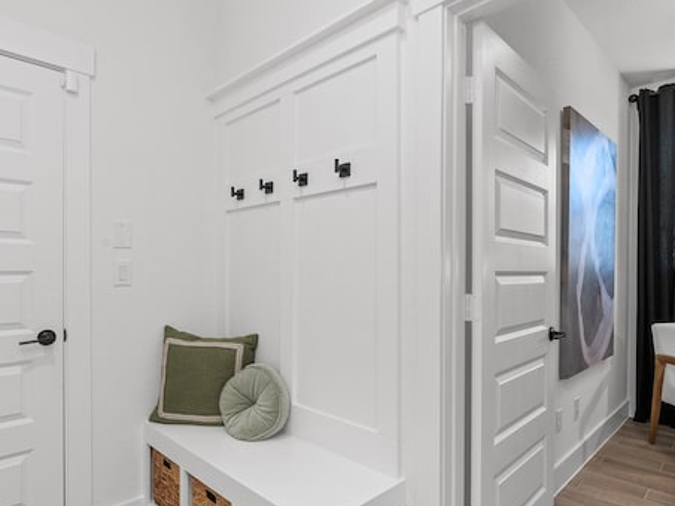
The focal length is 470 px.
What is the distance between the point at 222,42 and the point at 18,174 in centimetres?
119

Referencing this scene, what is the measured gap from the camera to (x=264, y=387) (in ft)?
6.54

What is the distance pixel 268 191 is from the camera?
2141 millimetres

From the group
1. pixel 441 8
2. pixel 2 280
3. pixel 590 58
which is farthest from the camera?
pixel 590 58

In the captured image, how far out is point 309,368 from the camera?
6.34 ft

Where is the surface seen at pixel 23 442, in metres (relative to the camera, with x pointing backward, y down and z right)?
(-1.86, 0.76, -1.25)

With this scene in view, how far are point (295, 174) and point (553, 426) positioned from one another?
5.30ft

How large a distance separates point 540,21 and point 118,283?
2.41 metres

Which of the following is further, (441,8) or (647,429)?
(647,429)

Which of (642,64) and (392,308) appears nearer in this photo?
(392,308)

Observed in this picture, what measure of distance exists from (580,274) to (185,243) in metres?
2.14

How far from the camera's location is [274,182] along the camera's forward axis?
83.6 inches

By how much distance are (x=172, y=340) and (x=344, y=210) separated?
1074mm

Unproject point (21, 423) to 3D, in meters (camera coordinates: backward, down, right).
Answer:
(-1.86, 0.68, -1.26)

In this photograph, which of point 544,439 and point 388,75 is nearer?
point 388,75

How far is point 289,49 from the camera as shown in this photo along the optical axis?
198 centimetres

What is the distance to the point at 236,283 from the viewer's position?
2349mm

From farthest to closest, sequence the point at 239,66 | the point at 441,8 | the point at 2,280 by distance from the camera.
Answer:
1. the point at 239,66
2. the point at 2,280
3. the point at 441,8

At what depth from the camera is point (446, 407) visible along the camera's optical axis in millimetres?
1497

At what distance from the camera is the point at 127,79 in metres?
2.22

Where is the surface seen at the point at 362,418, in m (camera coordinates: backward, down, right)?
(-1.71, 0.62, 0.09)

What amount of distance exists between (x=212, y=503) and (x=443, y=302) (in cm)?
117

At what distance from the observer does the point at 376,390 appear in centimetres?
167
